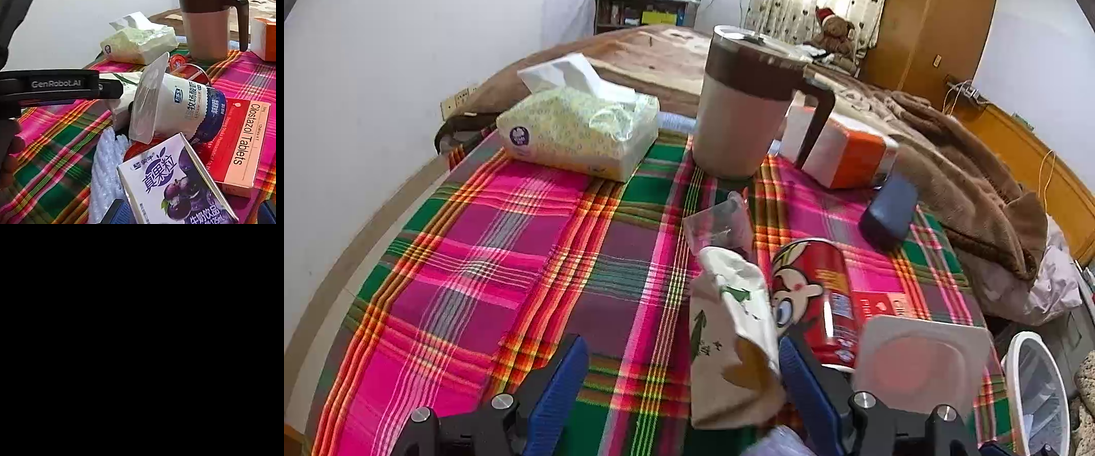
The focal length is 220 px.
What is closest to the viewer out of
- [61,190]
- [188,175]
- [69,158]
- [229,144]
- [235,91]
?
[188,175]

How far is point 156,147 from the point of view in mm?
145

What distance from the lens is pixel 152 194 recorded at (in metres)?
0.123

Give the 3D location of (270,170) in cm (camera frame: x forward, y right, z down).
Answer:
(15.5, 10.8, 4.7)

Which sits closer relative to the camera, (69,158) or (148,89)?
(148,89)

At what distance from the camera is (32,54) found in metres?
1.239

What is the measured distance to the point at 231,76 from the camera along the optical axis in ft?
0.995

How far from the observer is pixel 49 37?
4.214 ft

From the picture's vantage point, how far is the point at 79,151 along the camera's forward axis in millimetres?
251

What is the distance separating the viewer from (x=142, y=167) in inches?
5.49

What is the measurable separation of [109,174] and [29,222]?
0.355 feet

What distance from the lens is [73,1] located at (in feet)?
4.299

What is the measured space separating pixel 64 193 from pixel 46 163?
0.065 metres

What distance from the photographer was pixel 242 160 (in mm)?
155

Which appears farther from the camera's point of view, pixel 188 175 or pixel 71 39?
pixel 71 39

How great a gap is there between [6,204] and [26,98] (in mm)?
162

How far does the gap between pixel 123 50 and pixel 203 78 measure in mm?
230

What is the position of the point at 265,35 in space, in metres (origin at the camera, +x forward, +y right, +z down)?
(0.287, 0.185, -0.126)

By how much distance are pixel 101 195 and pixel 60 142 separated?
0.503 feet

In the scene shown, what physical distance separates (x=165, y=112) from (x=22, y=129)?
0.975 feet

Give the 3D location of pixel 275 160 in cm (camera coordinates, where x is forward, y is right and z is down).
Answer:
(16.2, 11.7, 4.0)

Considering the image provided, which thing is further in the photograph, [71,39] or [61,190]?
[71,39]

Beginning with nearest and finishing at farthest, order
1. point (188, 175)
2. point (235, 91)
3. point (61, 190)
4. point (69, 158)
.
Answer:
1. point (188, 175)
2. point (61, 190)
3. point (69, 158)
4. point (235, 91)
